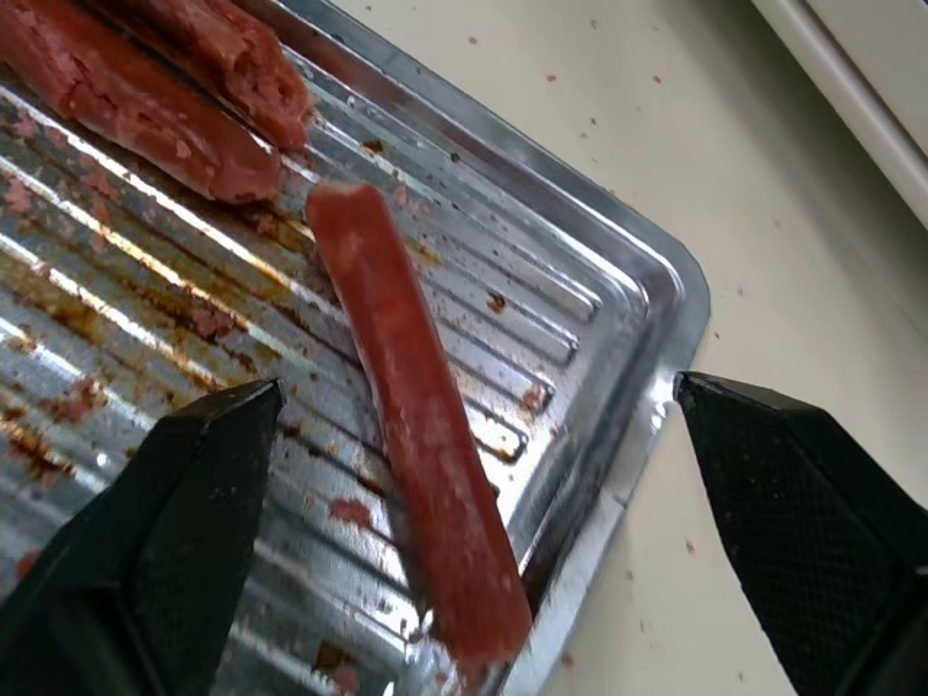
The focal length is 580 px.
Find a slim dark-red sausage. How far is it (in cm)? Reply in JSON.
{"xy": [461, 543], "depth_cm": 10.2}
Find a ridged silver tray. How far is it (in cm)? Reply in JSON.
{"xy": [150, 296], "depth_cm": 11.2}
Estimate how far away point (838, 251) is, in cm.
16.7
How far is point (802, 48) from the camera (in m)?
0.166
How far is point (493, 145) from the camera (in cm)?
14.1
